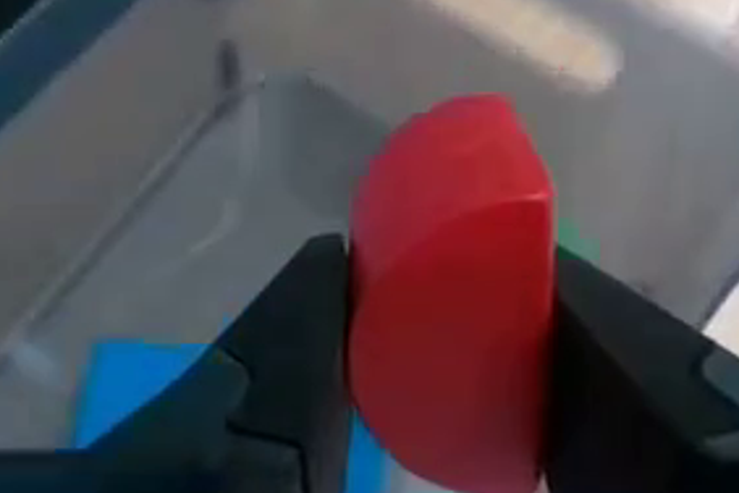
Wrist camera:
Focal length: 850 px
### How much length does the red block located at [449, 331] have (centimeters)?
4.5

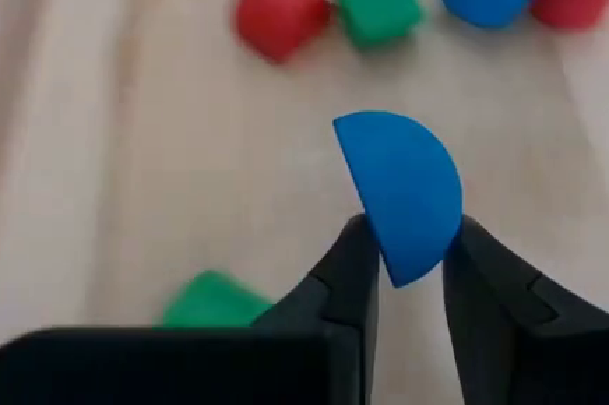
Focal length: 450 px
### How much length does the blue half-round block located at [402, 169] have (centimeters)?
3.5

